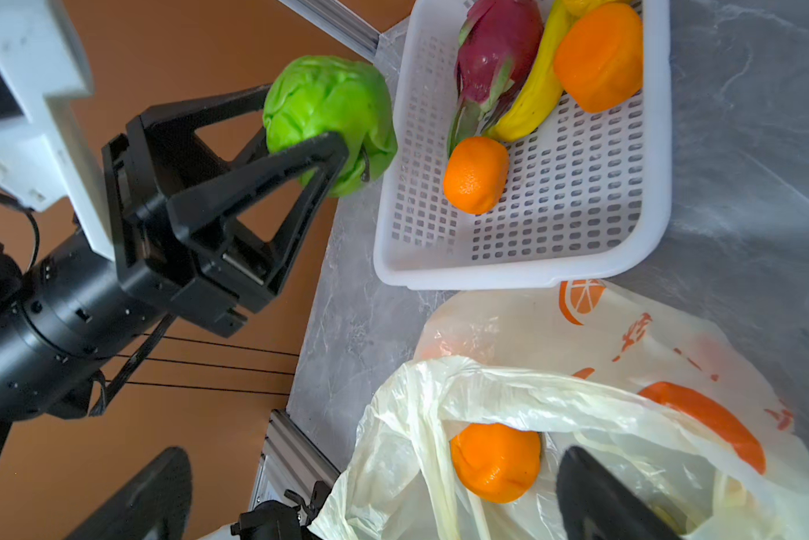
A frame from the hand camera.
Turn this picture upside down. Is the banana at pixel (541, 90) then on the right or left of the green fruit at pixel (329, 93)? left
Suppose the orange at pixel (475, 175) gets carried past the green fruit at pixel (329, 93) to its far side. Would it go left or right across the image? left
Suppose a person claims the orange at pixel (475, 175) is farther from the lens than the green fruit at pixel (329, 93). Is that person right or wrong? right
If the rule is 'grab the green fruit at pixel (329, 93) unless it is closer to the camera than the orange at pixel (475, 175)', should the green fruit at pixel (329, 93) be grabbed? no
